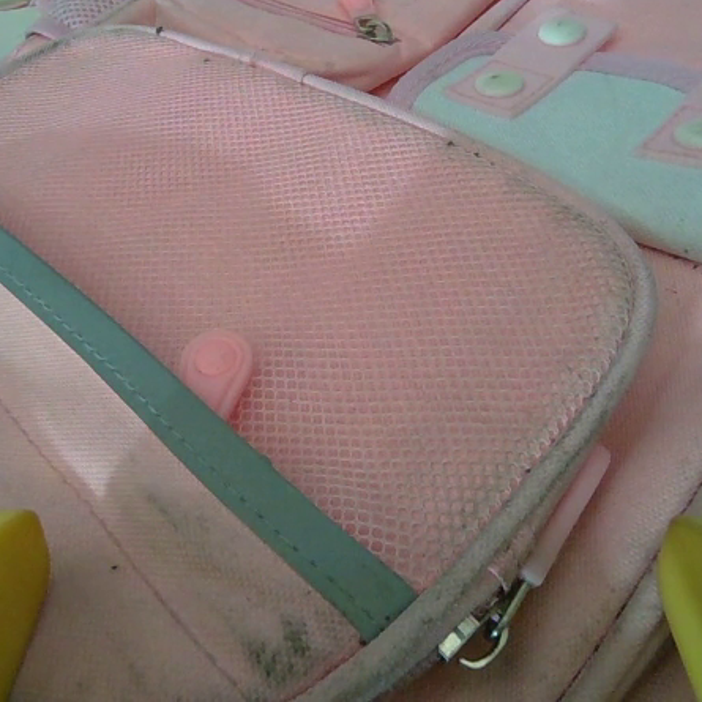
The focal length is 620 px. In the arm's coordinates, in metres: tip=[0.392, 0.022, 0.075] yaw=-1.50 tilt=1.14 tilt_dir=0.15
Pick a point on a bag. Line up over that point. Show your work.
Bag: at (292, 354)
Spot straight below the gripper: (352, 545)
Gap right in the picture ≈ -0.012 m
Gap up in the picture ≈ 0.038 m
Picture right, in the arm's axes = (cos(yaw), sin(yaw)) = (cos(-1.50), sin(-1.50)) = (0.071, -0.997)
Picture up, in the arm's axes = (-sin(yaw), cos(yaw)) = (0.997, 0.071)
Move = gap right × picture right + gap up × picture up = -0.012 × (0.071, -0.997) + 0.038 × (0.997, 0.071) = (0.037, 0.015) m
New position = tip + move = (0.392, 0.022) + (0.037, 0.015) = (0.429, 0.037) m
Distance to move = √(0.037² + 0.015²) = 0.040 m
Lined up before the move (within 0.02 m)? 0.040 ≥ 0.02, so no
